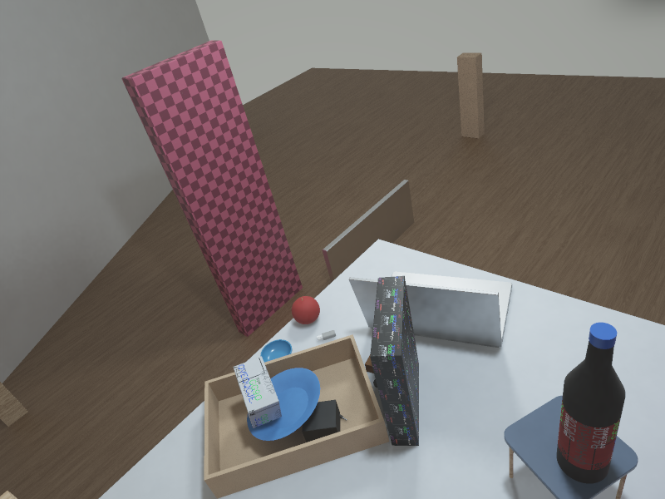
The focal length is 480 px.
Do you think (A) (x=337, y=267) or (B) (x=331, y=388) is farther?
(A) (x=337, y=267)

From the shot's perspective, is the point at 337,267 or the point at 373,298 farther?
the point at 337,267

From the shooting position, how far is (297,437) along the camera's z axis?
1.08 meters

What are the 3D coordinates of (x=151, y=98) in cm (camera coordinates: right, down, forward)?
(-73.7, -61.5, 196.3)

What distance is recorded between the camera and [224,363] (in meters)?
2.60

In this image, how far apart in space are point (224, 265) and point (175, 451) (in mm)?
1414

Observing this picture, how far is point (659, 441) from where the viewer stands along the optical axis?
911 millimetres

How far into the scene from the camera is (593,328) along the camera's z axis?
2.004 ft

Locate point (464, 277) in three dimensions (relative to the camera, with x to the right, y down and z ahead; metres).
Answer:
(0.379, 0.080, 1.388)

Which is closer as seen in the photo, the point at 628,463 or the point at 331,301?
the point at 628,463

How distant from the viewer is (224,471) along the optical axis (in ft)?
3.18

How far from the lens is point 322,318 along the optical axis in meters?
1.38

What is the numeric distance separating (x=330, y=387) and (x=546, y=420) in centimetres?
50.3

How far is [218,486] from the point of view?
98.4 centimetres

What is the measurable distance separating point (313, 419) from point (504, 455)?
15.51 inches

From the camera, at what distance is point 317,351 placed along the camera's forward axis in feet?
3.91

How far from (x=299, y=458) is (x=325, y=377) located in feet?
0.79
